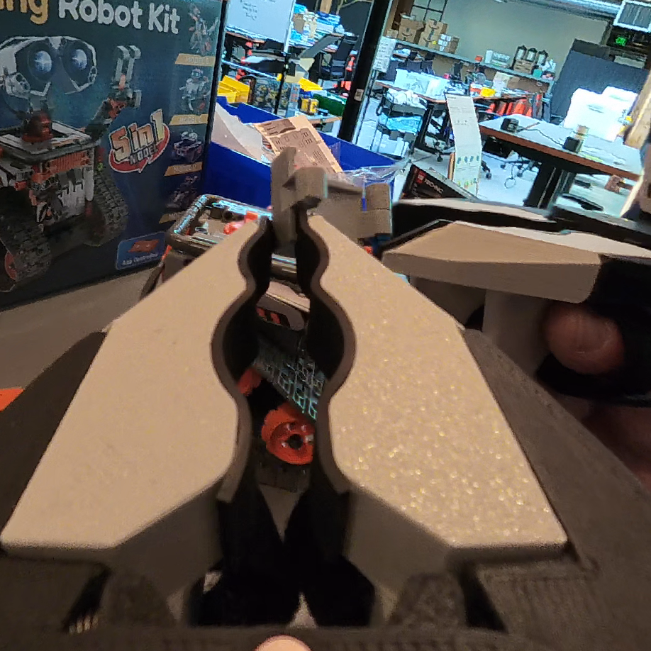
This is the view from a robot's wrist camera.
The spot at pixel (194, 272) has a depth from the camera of 11 cm.
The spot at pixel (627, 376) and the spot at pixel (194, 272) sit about 15 cm from each other.
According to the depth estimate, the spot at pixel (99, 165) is 40 cm from the camera.
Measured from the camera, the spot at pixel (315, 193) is 13 cm away.
